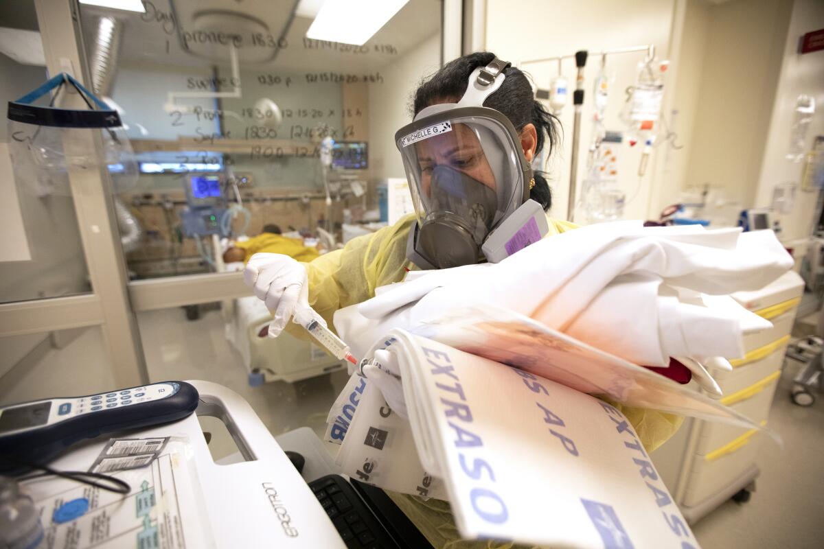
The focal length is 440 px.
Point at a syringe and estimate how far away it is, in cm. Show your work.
Location: (323, 334)
Edge pixels: (296, 309), (356, 364)
Size in pixels = √((356 − 296)² + (364 − 309)²) = 81 px
Actual size ≈ 10.9 cm
Distance = focal length × actual size / size in pixels = 440 × 10.9 / 81 = 59.2 cm
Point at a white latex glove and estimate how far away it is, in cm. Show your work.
Location: (279, 286)
Edge pixels: (263, 254), (291, 317)
Size in pixels = √((291 − 263)² + (317 − 254)²) = 69 px
Actual size ≈ 10.6 cm
Distance = focal length × actual size / size in pixels = 440 × 10.6 / 69 = 67.6 cm
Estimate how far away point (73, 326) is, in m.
0.83
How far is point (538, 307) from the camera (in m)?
0.42
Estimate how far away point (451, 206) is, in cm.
64.8
